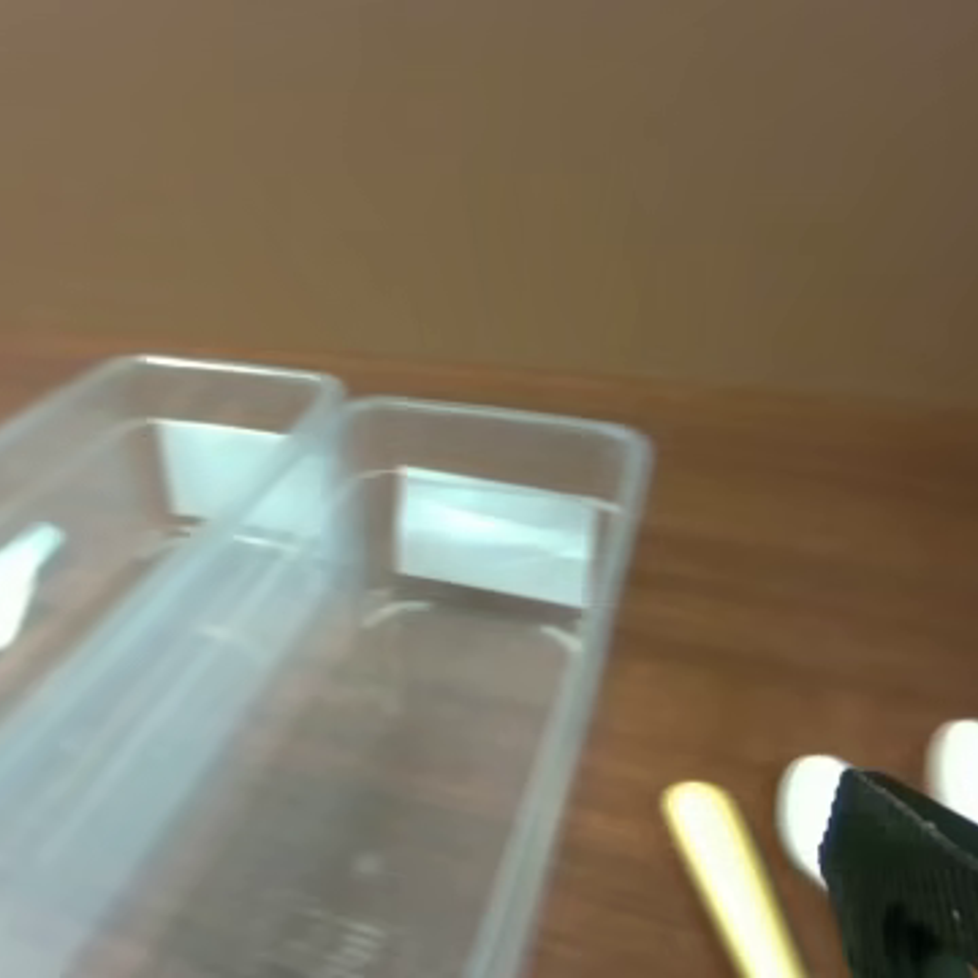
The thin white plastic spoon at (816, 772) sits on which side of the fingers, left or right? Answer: right
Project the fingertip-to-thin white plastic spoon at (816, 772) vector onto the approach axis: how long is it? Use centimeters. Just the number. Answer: 17.5
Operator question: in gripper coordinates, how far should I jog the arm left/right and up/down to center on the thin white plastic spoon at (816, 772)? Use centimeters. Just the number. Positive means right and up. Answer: (15.0, -15.5)
